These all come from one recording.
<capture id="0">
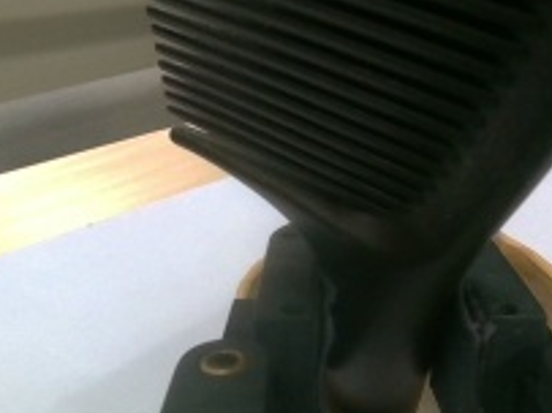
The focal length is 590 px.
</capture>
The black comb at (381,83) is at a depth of 6.6 cm.
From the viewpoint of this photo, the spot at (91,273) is 24.6 cm away.
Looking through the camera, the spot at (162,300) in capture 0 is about 23.4 cm away.
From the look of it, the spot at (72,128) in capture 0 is 160.0 cm from the camera.
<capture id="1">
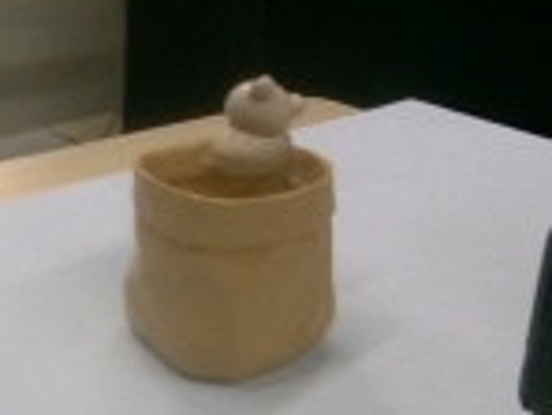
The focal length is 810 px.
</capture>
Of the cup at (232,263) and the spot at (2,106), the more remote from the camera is the spot at (2,106).
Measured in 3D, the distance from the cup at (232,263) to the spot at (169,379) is 5.7 cm.
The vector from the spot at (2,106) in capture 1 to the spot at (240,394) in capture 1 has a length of 149.5 cm.
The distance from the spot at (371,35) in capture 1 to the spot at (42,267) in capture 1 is 104.0 cm.
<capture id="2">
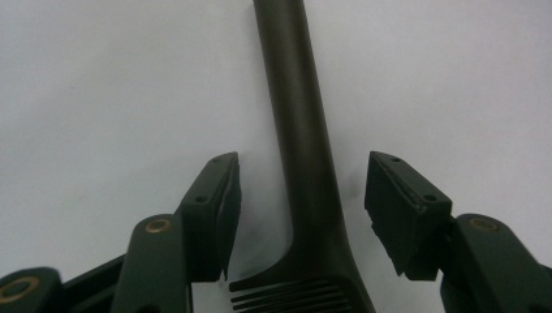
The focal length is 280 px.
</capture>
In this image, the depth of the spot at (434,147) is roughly 12.4 cm.
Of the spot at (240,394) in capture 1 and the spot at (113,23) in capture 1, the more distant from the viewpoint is the spot at (113,23) in capture 1.
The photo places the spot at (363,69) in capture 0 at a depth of 6.7 cm.
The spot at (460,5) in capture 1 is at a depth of 121.5 cm.
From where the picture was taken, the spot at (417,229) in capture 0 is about 7.5 cm away.
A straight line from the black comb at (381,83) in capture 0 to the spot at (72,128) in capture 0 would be 163.8 cm long.
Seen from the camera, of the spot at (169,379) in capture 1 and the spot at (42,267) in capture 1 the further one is the spot at (42,267) in capture 1.
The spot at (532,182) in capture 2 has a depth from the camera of 12.9 cm.
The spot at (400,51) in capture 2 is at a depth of 12.7 cm.
